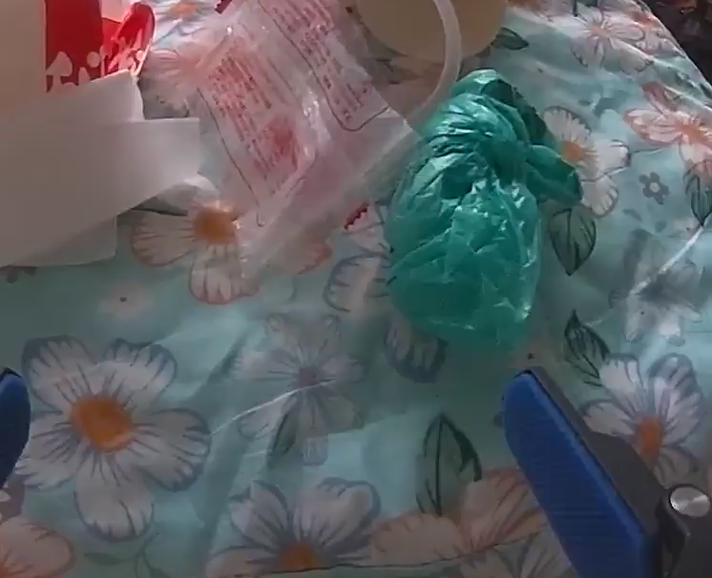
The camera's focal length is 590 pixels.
In camera coordinates, the point at (374,57) has a depth of 29.4 cm.
The range from the camera to the point at (617,119) is 29.2 cm.
The depth of the point at (654,65) is 31.7 cm.
Looking through the camera, the point at (691,12) is about 114.8 cm away.
By my estimate, the point at (178,380) is 19.0 cm from the camera.
Relative to the camera, the point at (31,224) sits at a depth of 19.4 cm.
